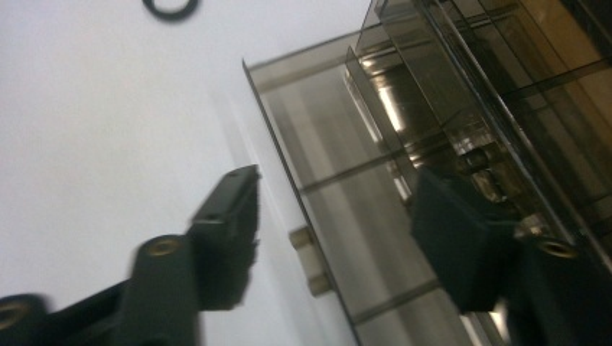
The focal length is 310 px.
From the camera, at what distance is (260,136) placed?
0.226 m

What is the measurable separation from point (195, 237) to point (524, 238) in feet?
0.239

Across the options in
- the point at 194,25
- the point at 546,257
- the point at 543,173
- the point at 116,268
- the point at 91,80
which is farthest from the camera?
the point at 194,25

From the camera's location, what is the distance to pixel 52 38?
0.236 m

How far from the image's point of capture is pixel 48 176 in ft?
0.673

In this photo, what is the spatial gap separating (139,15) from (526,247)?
0.293 m

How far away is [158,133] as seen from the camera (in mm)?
220

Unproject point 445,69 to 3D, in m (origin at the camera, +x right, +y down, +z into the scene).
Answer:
(0.065, -0.048, 0.145)

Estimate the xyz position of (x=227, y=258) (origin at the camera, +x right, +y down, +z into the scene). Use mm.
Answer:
(-18, 20, 72)

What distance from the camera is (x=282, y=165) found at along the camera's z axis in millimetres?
221

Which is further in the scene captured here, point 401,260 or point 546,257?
point 401,260

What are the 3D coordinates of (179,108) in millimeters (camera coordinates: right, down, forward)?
(-91, -46, 227)

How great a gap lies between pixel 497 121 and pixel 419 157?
0.202 ft

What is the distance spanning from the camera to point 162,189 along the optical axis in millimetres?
209

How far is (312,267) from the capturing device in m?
0.158

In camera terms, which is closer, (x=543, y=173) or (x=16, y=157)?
(x=543, y=173)

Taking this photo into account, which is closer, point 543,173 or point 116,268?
point 543,173

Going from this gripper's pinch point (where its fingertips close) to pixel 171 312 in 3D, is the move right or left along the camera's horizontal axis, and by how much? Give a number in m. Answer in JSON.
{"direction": "left", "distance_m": 0.032}

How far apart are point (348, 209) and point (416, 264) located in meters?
0.057

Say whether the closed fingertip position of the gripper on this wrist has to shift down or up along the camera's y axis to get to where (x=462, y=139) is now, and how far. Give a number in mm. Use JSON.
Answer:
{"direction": "up", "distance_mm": 23}

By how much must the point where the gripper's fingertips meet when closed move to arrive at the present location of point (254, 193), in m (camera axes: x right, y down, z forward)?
(-0.024, 0.000, -0.020)

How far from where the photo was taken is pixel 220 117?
0.749 ft

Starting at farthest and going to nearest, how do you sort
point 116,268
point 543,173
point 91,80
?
point 91,80 → point 116,268 → point 543,173

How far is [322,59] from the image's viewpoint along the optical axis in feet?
0.824

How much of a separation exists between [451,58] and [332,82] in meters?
0.116

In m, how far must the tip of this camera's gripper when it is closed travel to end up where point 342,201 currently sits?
0.107

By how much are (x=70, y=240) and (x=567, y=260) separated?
0.241 m
